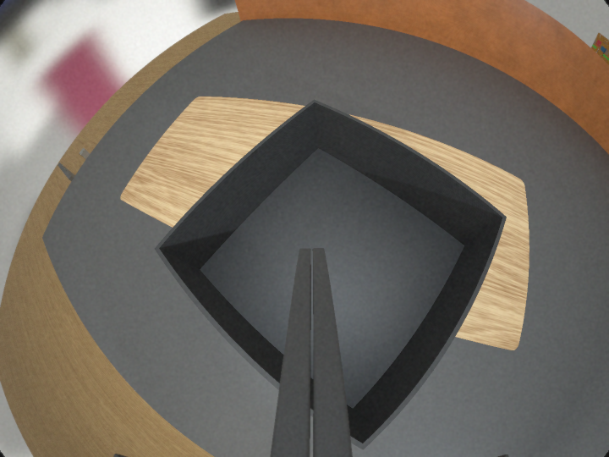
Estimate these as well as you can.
the bin at pixel <371, 238>–the surface at <144, 163> distance: 16.1 inches
camera range to the bin at pixel <371, 238>: 10.1 inches
the surface at <375, 155> observed depth: 9.6 inches
the surface at <513, 120> depth value: 12.7 inches
greater camera distance (the surface at <360, 24>, the surface at <292, 203>): the surface at <360, 24>
foreground pick, the surface at <243, 47> vs the surface at <144, 163>: the surface at <144, 163>
